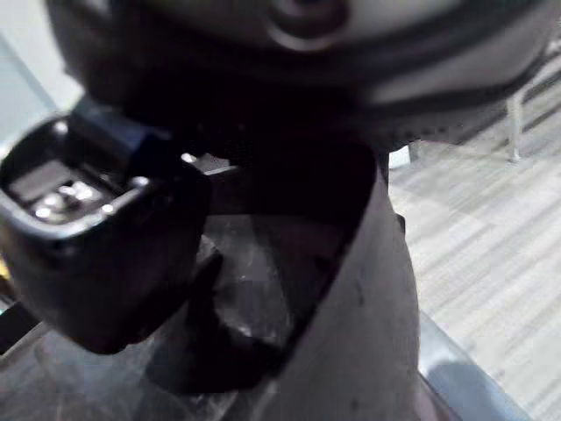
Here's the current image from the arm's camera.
(1) Q: distance between the dark shell at column 254, row 289 and the spot at column 476, row 164 in mm?
Solution: 1358 mm
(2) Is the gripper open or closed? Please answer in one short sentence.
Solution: It cannot be determined with confidence, because the gripper's jaws are not clearly distinguishable among the dark parts in view.
(3) Distance of the spot at column 265, row 320 from the lens in mm?
Solution: 105 mm
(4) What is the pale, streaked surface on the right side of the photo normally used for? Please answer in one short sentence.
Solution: It appears to be a floor, which is normally used for walking and standing on.
(5) Compared with the spot at column 380, row 15, is the dark shell at column 254, row 289 closer to the camera? Reply YES or NO.
Solution: NO
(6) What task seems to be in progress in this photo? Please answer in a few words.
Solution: Unclear; possibly handling a dark object
